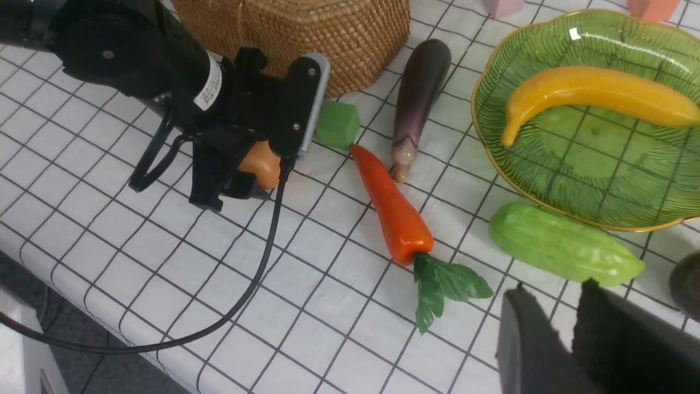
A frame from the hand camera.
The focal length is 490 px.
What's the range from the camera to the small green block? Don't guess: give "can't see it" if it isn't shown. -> Approx. 49.8cm.
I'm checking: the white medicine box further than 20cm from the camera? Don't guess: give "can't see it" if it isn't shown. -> can't see it
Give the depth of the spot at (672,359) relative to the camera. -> Approx. 8.2cm.
